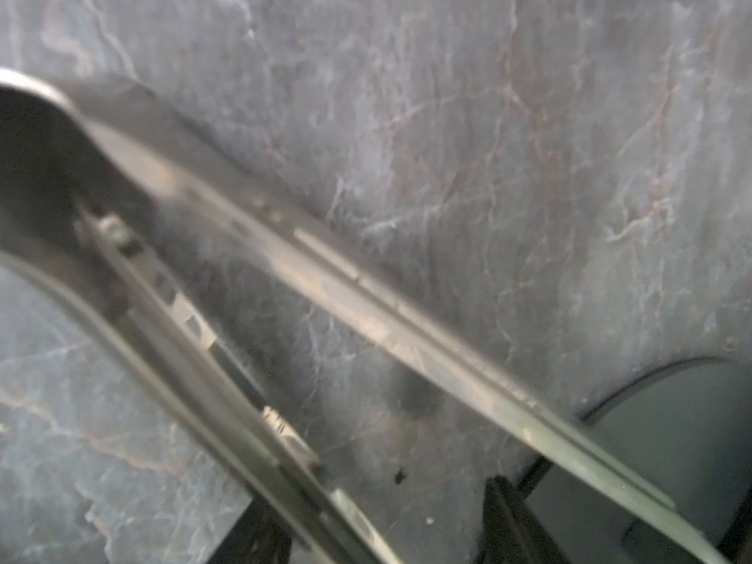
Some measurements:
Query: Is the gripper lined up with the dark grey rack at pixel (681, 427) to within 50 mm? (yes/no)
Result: no
